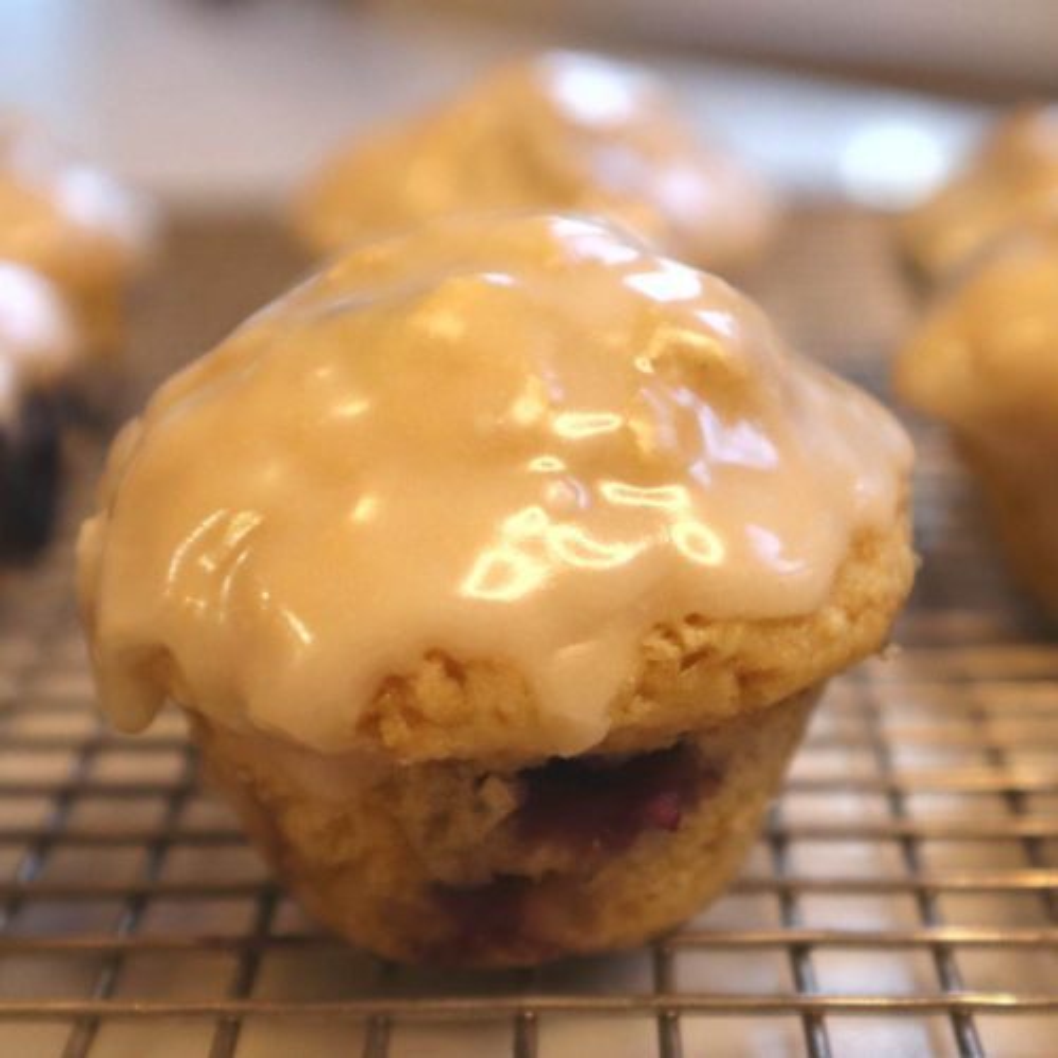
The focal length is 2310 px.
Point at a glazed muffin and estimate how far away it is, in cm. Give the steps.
Position in the image: (498, 578)
Edges: (92, 654), (904, 508)
Apparent size = sqrt((904 - 92)^2 + (654 - 508)^2) = 825 px
True size: about 7.7 cm
Depth = focal length * true size / apparent size = 2310 * 7.7 / 825 = 21.6 cm
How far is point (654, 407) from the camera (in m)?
0.215
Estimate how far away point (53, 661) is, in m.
0.291
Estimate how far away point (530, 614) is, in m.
0.204
